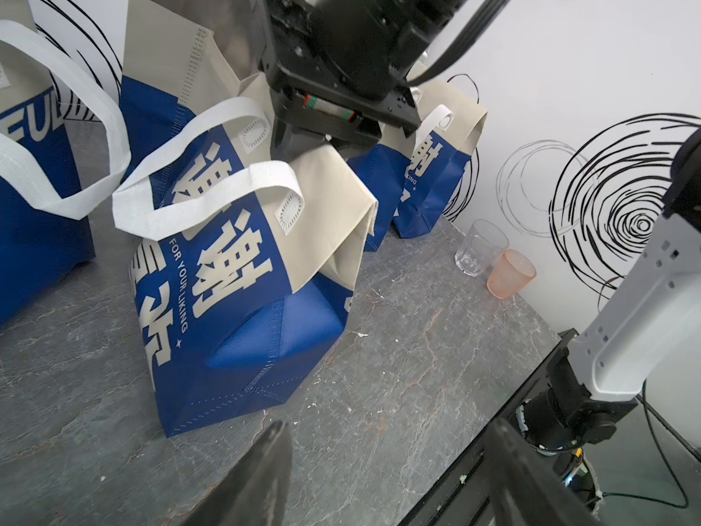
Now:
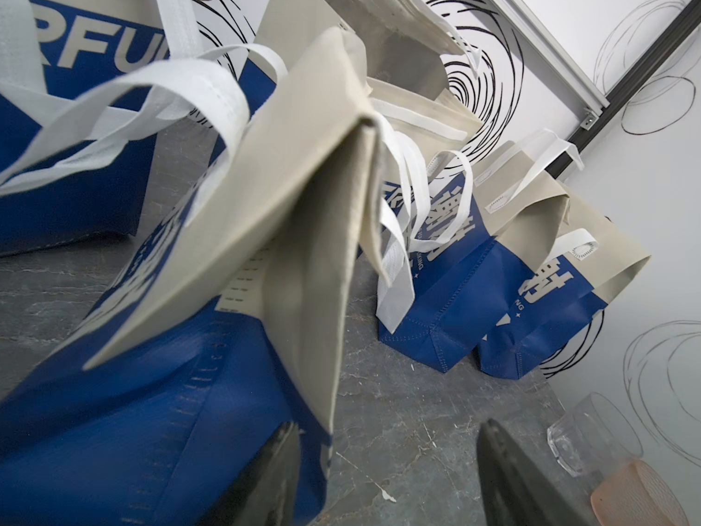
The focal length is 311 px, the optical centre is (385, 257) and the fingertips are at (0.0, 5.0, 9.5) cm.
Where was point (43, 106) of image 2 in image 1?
[67, 207]
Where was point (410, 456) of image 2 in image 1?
[369, 309]
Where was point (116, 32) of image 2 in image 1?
[23, 115]
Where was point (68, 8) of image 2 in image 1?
out of view
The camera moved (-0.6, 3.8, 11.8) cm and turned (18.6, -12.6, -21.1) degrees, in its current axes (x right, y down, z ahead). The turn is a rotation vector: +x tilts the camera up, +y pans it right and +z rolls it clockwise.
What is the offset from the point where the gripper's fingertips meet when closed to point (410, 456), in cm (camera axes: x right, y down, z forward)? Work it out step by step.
Match in image 1: (369, 309)
Lens distortion: small, but non-square pixels can throw off triangulation
Estimated depth ≈ 31.8 cm
Right of the camera ≈ 2.5 cm
Down from the camera ≈ 19.1 cm
From the fingertips = (right, down, depth) - fingertips = (2.5, 19.1, 31.8) - (0.0, 5.0, 9.5) = (2.5, 14.1, 22.3) cm
Is that point where the fingertips would close? no
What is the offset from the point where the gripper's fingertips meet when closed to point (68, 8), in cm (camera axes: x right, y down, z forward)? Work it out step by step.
Match in image 1: out of view, so can't triangulate
Estimated depth ≈ 16.6 cm
Right of the camera ≈ -17.0 cm
Down from the camera ≈ -12.5 cm
From the fingertips = (right, down, depth) - fingertips = (-17.0, -12.5, 16.6) - (0.0, 5.0, 9.5) = (-17.0, -17.5, 7.1) cm
Is that point where the fingertips would close? no
